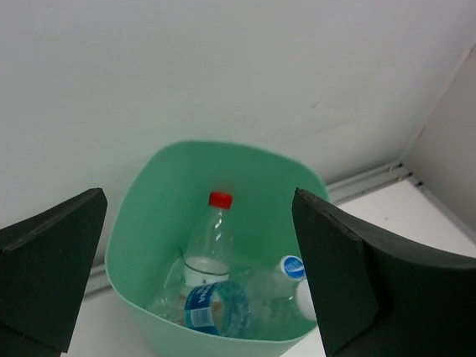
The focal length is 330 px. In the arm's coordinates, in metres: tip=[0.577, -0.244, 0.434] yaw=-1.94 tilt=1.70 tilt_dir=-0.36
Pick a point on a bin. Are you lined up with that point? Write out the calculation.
Bin: pixel (165, 199)
Going straight down, the gripper lands at: (192, 333)
Gap right in the image: about -0.040 m
Gap up in the image: about 0.176 m
Image right, in the arm's axes = (cos(yaw), sin(yaw)) = (cos(-1.94), sin(-1.94)) = (-0.361, -0.933)
Image up, in the arm's axes = (-sin(yaw), cos(yaw)) = (0.933, -0.361)
Move = gap right * image right + gap up * image up = -0.040 * (-0.361, -0.933) + 0.176 * (0.933, -0.361) = (0.179, -0.026) m
New position = tip + move = (0.577, -0.244) + (0.179, -0.026) = (0.756, -0.270) m
Length of the move = sqrt(0.179^2 + (-0.026)^2) = 0.181 m
Lined up (within 0.02 m)? 0.181 >= 0.02, so no
